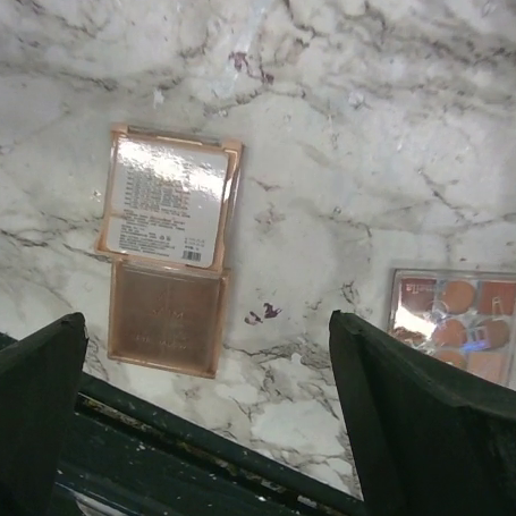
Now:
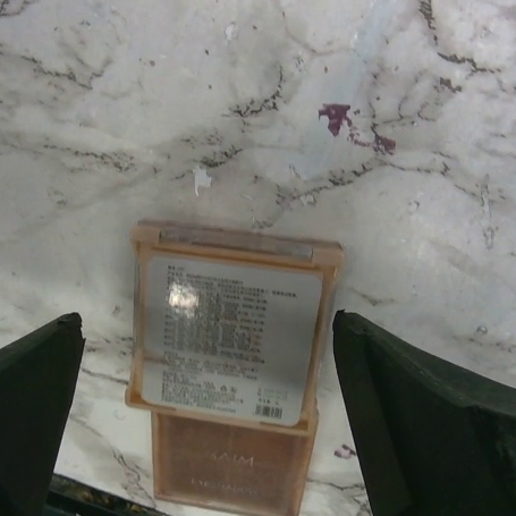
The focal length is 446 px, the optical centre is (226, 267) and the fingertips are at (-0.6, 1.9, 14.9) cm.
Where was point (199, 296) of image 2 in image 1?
[149, 168]
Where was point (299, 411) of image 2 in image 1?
[213, 254]
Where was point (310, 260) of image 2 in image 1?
[220, 145]
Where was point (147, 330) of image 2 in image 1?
[114, 193]
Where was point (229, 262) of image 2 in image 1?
[170, 144]
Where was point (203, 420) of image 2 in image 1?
[147, 271]
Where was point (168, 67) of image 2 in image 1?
[142, 26]
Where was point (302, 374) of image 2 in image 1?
[214, 227]
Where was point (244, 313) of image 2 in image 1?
[178, 181]
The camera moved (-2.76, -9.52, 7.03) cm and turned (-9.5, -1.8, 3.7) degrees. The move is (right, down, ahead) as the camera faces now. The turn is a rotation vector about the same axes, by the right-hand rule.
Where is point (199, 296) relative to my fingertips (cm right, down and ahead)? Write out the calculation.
Match in image 1: (149, 168)
Lens distortion: small
Corrected for the turn = (149, 168) rotated by (9.5, 1.8, -3.7) degrees = (151, 93)
Disparity in y = 93 - 296 = -203 px
Pixels from centre = 93 - 267 = -174 px
Depth = (focal length * move down - pixels from centre * move ahead) / disparity = (446 * (-9.52) - (-174) * 7.03) / (-203) = (-4245.92 - (-1223.22)) / (-203) = -3022.7 / (-203) = 14.9 cm
Right of the camera = (x - centre x) * depth / focal length = (199 - 226) * 14.9 / 446 = -0.9 cm
Down from the camera = (y - centre y) * depth / focal length = (296 - 267) * 14.9 / 446 = 1.0 cm
From the fingertips = (right, down, depth) - fingertips = (-0.9, 1.0, 14.9) - (-0.6, 1.9, 14.9) = (-0.3, -0.9, 0.0) cm
Between the fingers? maybe
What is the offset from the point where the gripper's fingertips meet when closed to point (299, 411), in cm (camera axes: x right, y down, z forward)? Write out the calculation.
Match in image 1: (213, 254)
Lens distortion: small
Corrected for the turn = (213, 254) rotated by (9.5, 1.8, -3.7) degrees = (224, 179)
Disparity in y = 179 - 411 = -232 px
Pixels from centre = 179 - 267 = -88 px
Depth = (focal length * move down - pixels from centre * move ahead) / disparity = (446 * (-9.52) - (-88) * 7.03) / (-232) = (-4245.92 - (-618.64)) / (-232) = -3627.28 / (-232) = 15.6 cm
Right of the camera = (x - centre x) * depth / focal length = (299 - 226) * 15.6 / 446 = 2.6 cm
Down from the camera = (y - centre y) * depth / focal length = (411 - 267) * 15.6 / 446 = 5.0 cm
From the fingertips = (right, down, depth) - fingertips = (2.6, 5.0, 15.6) - (-0.6, 1.9, 14.9) = (3.2, 3.1, 0.7) cm
Between the fingers? no
